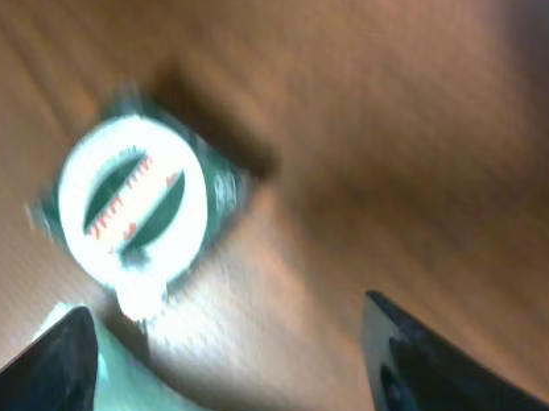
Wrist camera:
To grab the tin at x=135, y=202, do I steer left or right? left
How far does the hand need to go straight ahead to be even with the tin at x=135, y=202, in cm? 6.5
